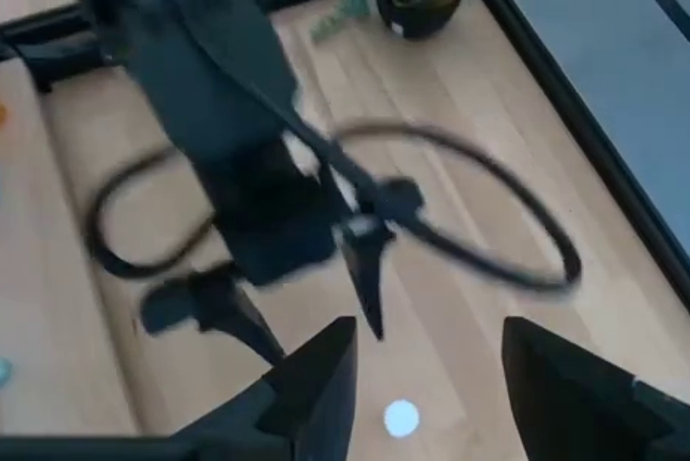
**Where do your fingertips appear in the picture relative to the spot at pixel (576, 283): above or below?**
below

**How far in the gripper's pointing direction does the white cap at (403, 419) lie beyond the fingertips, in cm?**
24.8

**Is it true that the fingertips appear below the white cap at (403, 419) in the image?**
no

